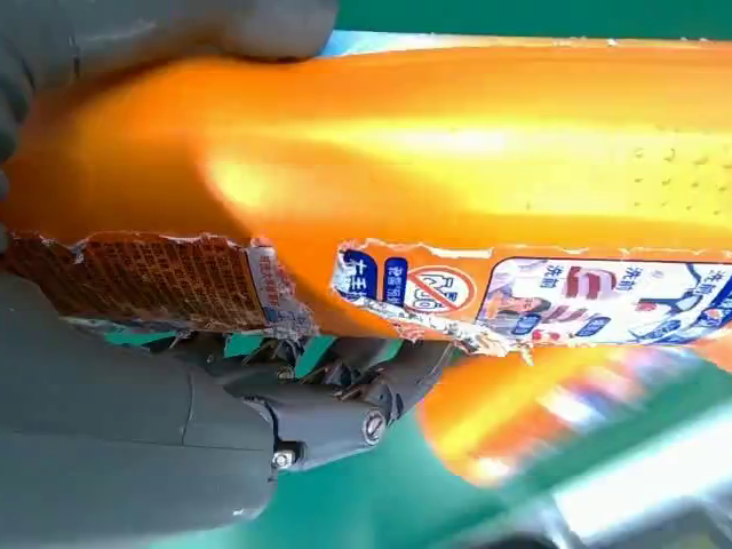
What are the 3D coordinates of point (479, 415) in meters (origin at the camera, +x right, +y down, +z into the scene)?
(0.073, 0.091, 0.323)

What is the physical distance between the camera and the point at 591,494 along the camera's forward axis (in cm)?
62.5

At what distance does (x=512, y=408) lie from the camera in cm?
31.5

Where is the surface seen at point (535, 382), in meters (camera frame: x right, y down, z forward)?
(0.104, 0.067, 0.308)

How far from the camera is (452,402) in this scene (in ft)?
1.087

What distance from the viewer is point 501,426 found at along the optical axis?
0.320 m

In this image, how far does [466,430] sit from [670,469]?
0.428 m

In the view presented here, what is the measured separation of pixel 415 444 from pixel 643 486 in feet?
1.162

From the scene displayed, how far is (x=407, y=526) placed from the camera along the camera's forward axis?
58.4 centimetres

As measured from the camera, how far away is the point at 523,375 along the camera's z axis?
31.2 centimetres

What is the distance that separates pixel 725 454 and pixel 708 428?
0.037 meters

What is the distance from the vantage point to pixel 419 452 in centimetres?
45.6

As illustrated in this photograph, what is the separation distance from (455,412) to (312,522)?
260 mm

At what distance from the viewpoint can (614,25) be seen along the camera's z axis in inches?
9.01

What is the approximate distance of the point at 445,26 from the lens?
0.676 ft

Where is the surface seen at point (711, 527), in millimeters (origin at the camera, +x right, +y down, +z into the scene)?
(521, 383, 763)
